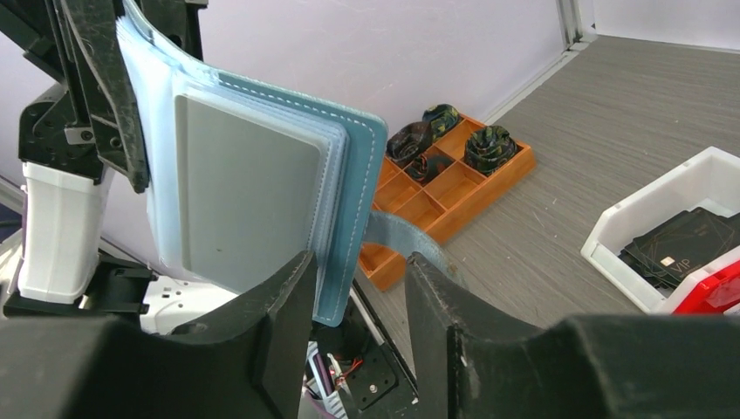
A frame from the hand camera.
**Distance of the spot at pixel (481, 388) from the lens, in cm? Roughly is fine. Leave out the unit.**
6

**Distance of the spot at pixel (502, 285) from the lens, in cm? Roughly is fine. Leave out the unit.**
54

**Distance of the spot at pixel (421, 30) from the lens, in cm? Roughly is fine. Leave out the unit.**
72

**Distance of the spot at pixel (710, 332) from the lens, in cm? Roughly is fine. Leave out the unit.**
3

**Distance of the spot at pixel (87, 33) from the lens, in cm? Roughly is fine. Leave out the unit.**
18

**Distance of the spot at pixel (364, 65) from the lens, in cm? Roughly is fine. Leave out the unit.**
71

